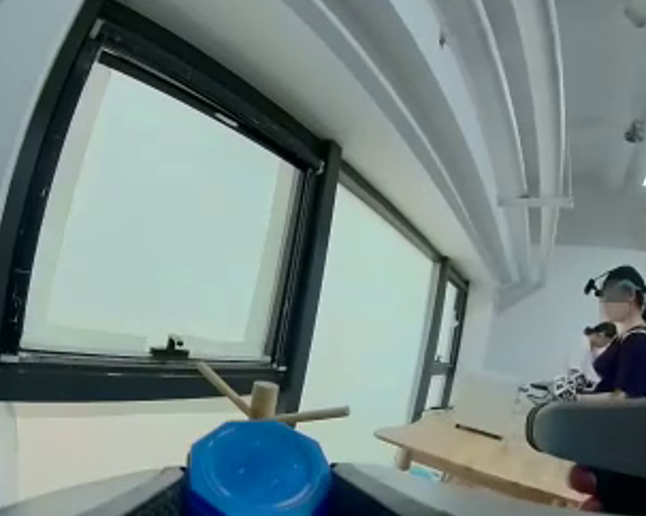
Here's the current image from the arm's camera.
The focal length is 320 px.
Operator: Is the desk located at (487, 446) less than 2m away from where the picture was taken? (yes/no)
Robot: yes
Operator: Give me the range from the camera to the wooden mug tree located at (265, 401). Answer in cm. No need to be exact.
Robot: roughly 24cm
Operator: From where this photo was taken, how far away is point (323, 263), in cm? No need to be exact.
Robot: roughly 118cm
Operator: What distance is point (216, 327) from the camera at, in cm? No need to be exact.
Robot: roughly 94cm
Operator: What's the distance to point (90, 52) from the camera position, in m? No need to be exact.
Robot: roughly 0.55m
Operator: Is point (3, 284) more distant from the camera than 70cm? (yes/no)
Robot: no
